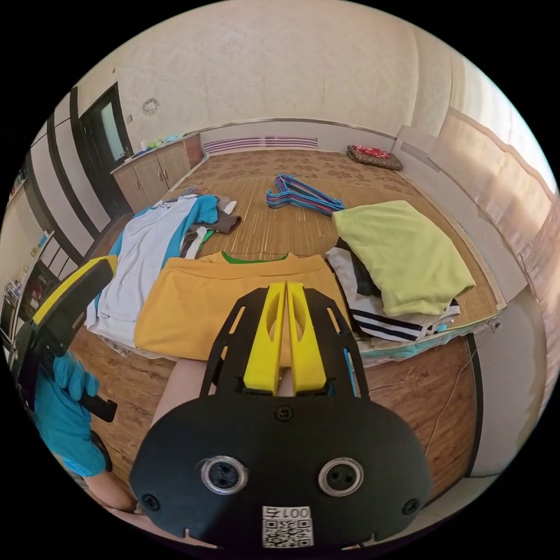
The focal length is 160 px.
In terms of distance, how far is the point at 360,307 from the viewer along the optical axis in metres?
0.36

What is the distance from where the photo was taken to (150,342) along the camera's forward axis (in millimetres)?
335

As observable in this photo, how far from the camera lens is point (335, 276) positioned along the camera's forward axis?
19.74 inches

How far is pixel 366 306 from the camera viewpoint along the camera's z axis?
0.35 meters

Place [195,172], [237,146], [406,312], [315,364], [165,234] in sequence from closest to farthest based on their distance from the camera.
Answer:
1. [315,364]
2. [406,312]
3. [165,234]
4. [195,172]
5. [237,146]

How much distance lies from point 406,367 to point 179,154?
2.80 metres

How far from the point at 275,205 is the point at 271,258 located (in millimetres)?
344

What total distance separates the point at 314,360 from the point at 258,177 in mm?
1259

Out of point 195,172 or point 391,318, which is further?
point 195,172

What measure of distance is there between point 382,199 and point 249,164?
1.15 m

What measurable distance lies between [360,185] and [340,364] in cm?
132.3

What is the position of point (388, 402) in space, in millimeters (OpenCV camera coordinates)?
(664, 731, 715)

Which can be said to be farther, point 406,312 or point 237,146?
point 237,146

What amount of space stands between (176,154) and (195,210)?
1.46 m

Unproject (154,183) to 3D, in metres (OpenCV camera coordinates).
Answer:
(-1.553, -1.229, 1.399)

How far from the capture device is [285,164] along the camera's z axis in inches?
47.47

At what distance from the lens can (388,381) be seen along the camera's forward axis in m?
0.79

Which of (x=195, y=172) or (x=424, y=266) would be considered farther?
(x=195, y=172)

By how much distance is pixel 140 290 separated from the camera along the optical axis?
0.45m

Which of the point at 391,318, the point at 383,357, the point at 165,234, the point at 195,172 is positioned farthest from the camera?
the point at 195,172

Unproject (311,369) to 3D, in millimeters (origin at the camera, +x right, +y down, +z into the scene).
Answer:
(13, 36, 63)

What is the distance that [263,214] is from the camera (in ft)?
2.39

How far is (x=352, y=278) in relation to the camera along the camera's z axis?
41.1cm
